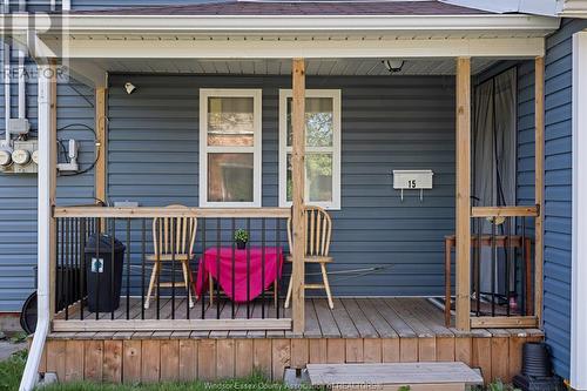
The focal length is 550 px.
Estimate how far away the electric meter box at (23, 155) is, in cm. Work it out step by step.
Edges: (24, 140), (24, 173)
Actual size ≈ 30.6 cm
Size in pixels = 173 - 140 = 33 px
Depth = focal length · actual size / size in pixels = 550 · 30.6 / 33 = 510.0 cm
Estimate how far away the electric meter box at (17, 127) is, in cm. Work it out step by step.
Edges: (7, 126), (30, 126)
Actual size ≈ 20.7 cm
Size in pixels = 30 - 7 = 23 px
Depth = focal length · actual size / size in pixels = 550 · 20.7 / 23 = 495.0 cm
